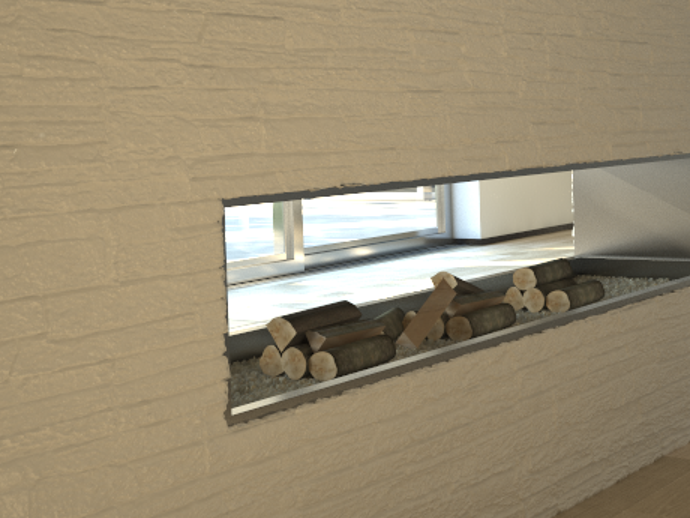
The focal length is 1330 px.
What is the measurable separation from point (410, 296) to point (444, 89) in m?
1.15

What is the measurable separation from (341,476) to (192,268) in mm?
600

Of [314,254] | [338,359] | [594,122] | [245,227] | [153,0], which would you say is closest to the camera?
[153,0]

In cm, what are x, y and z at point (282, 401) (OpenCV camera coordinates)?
(-12, 27, 257)

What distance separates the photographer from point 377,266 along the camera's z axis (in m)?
9.29

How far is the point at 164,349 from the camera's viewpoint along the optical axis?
2319mm

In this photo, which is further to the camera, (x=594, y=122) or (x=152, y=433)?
(x=594, y=122)

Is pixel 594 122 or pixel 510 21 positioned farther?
pixel 594 122

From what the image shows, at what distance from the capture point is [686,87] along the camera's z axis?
398 centimetres

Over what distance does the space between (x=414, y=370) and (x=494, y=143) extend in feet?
1.92

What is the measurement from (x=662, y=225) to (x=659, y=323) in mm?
851

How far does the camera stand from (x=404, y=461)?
286 cm

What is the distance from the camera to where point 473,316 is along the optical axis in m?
3.55

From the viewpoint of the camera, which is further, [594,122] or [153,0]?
[594,122]

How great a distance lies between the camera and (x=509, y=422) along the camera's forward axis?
3204 mm

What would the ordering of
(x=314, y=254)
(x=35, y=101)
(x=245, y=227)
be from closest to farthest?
1. (x=35, y=101)
2. (x=245, y=227)
3. (x=314, y=254)

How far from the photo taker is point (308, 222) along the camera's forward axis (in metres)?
9.26

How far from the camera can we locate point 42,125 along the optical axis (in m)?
2.08

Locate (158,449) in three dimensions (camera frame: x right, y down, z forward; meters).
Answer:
(-0.31, 0.32, 2.30)

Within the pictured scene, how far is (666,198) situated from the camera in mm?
4616

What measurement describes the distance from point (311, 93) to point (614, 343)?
143 cm

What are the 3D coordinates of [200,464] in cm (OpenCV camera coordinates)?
(-25, 35, 239)

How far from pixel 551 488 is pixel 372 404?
0.80 meters
